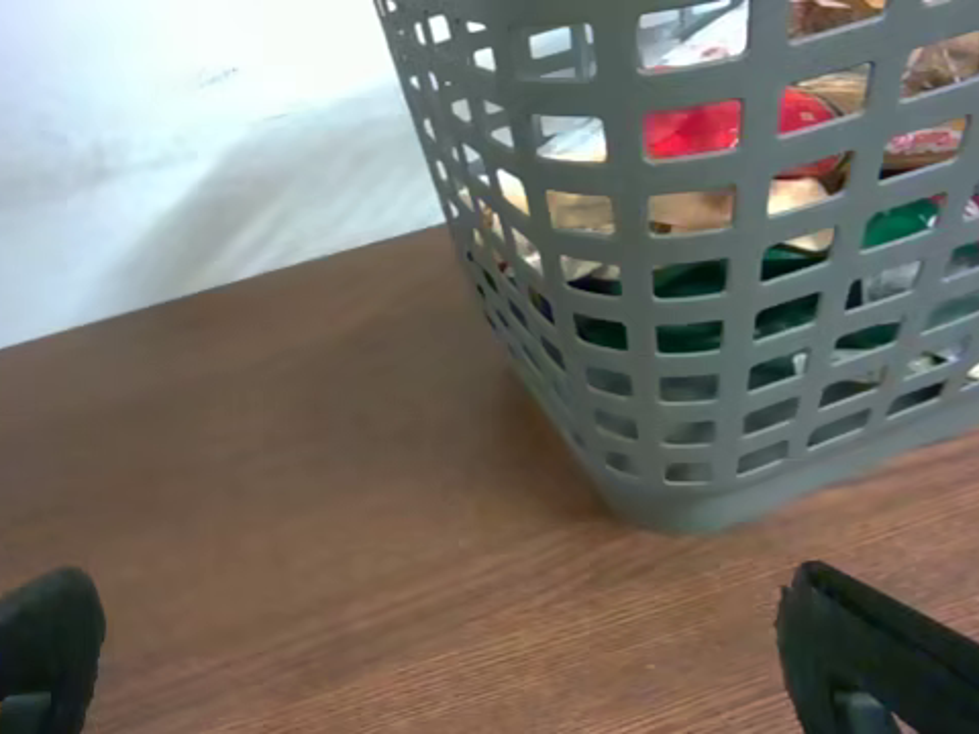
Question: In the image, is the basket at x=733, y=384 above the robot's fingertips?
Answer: Yes.

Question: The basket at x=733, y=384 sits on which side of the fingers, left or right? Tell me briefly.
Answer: It's right for the basket at x=733, y=384.

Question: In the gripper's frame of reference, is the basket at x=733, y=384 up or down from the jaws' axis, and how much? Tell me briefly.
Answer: The gripper should go 35 millimeters down.

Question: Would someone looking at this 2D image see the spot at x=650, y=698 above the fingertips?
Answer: No.

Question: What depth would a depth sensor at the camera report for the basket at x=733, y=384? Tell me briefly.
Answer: Depth: 231 millimeters.

